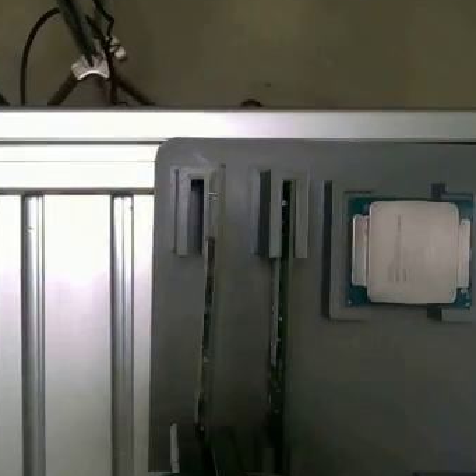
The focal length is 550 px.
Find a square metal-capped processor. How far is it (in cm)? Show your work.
Location: (408, 242)
Endpoints: (353, 250), (470, 252)
Span in pixels = sqrt((470 - 353)**2 + (252 - 250)**2) = 117 px
True span ~ 4.9 cm
Depth = focal length * true span / span in pixels = 550 * 4.9 / 117 = 23.0 cm
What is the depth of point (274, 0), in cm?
110.8
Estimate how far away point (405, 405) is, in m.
0.235
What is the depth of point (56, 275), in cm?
24.5
